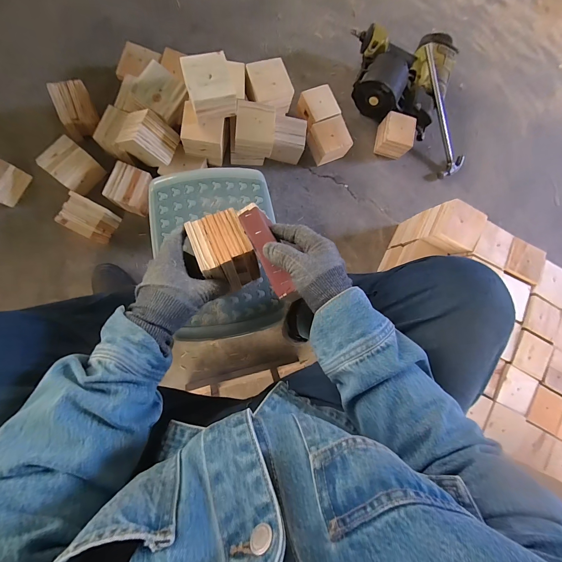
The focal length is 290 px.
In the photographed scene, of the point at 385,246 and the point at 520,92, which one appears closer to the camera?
the point at 385,246

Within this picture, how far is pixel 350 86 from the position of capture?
902 millimetres

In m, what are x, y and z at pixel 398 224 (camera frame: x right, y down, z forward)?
(0.362, -0.175, 0.884)

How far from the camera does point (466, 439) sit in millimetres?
297

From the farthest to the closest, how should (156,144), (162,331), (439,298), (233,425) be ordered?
1. (156,144)
2. (439,298)
3. (162,331)
4. (233,425)

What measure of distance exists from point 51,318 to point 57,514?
26.6 centimetres

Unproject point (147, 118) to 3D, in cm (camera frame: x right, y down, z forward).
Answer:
(-29.8, -36.4, 64.2)

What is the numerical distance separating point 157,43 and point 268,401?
104.5 cm

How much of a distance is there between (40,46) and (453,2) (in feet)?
4.349

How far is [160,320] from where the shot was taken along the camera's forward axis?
1.122ft

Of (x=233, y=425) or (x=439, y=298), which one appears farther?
(x=439, y=298)

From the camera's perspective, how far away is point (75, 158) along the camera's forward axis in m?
0.699

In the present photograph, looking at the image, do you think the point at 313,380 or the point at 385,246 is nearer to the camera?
the point at 313,380

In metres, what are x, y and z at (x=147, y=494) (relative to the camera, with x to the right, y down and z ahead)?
(-0.099, 0.158, 0.213)

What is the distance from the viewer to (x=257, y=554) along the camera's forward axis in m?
0.182

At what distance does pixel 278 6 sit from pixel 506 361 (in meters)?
1.196

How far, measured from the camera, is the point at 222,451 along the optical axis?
0.234 metres

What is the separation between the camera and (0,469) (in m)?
0.231

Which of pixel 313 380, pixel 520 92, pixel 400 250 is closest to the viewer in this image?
pixel 313 380

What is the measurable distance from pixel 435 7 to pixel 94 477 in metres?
1.488

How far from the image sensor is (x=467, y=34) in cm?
97.5

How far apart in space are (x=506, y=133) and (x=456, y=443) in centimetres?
115.5

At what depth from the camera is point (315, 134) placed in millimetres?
807
